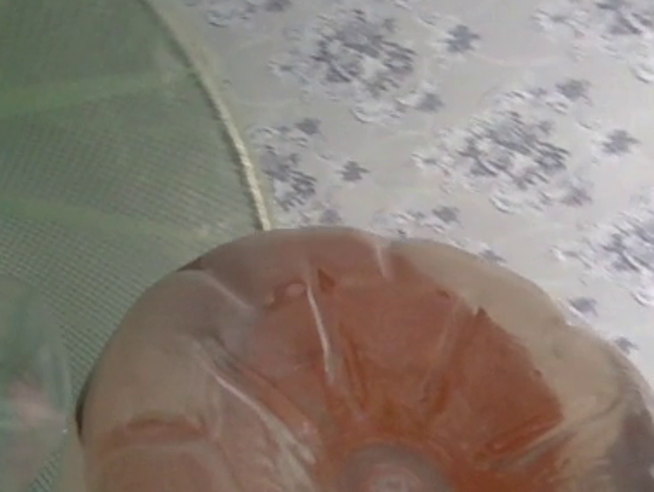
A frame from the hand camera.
**Question:** Measure the spot at (165,305) to the spot at (481,51), straight line.
A) 0.280m B) 0.188m C) 0.126m
**Answer:** A) 0.280m

**Question:** camera distance: the spot at (365,87) less than the spot at (206,243)?
A) Yes B) No
**Answer:** B) No

**Question:** What is the depth value of the spot at (165,305)?
A) 0.140m B) 0.075m
**Answer:** B) 0.075m

**Question:** Depth to the spot at (89,78), please.
A) 0.215m B) 0.390m C) 0.706m
**Answer:** A) 0.215m

